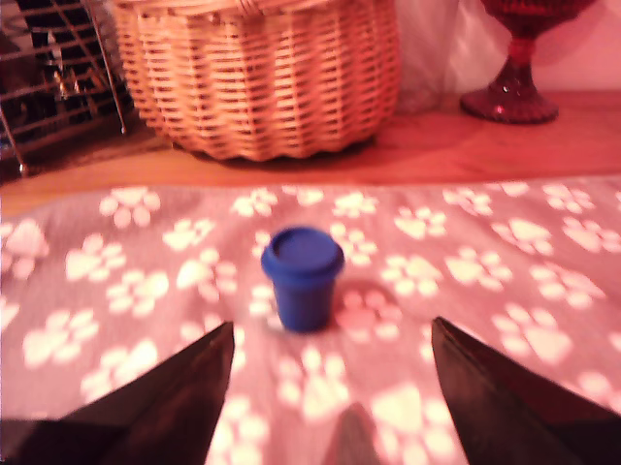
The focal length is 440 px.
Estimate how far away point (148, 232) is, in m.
0.267
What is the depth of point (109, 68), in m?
0.370
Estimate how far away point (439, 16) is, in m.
0.427
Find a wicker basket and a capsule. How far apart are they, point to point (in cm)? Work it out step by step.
Wicker basket: at (260, 74), depth ≈ 28.8 cm
Capsule: at (302, 277), depth ≈ 17.8 cm
Offset in the image plane ≈ 12.7 cm
Depth offset = 28.8 − 17.8 = 11.0 cm
Straight-line distance = √(offset in the image plane² + depth offset²) = √(12.7² + 11.0²) = 16.8 cm
